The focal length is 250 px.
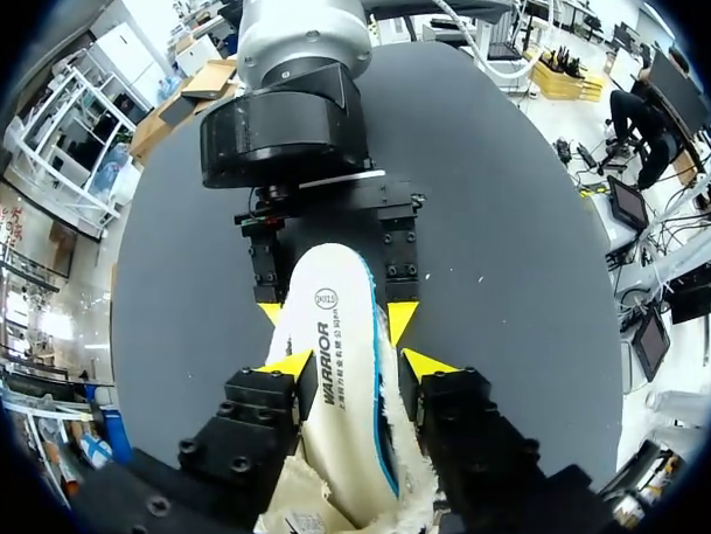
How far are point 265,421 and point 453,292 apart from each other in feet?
0.52

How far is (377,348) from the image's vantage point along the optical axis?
0.458 feet

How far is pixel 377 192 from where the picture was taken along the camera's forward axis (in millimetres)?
129

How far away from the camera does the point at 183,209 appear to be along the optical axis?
0.28 metres

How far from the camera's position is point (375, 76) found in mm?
278

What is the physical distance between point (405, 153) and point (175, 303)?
30.4 cm

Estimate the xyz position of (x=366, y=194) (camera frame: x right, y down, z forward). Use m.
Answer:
(0.006, -0.039, 0.131)

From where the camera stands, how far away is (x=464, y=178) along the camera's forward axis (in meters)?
0.20

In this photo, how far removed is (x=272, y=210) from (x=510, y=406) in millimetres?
231

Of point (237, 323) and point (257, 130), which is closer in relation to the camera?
point (257, 130)

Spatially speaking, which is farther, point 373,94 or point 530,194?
point 373,94

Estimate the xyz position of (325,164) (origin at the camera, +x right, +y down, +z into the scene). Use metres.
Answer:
(-0.013, -0.045, 0.101)

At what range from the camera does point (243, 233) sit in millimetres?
168

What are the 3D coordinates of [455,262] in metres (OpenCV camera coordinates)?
(0.079, -0.004, 0.184)

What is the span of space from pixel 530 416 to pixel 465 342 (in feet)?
0.31

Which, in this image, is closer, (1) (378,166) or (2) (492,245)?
(2) (492,245)

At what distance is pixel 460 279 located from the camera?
0.18 metres

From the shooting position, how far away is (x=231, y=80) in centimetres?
82.8

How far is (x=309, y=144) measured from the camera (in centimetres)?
7.8

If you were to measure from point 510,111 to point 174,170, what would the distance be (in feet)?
1.71

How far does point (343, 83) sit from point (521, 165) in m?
0.20

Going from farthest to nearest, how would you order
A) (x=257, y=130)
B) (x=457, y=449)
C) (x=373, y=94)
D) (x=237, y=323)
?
(x=373, y=94) > (x=237, y=323) > (x=257, y=130) > (x=457, y=449)

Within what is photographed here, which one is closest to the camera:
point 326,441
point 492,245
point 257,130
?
point 257,130
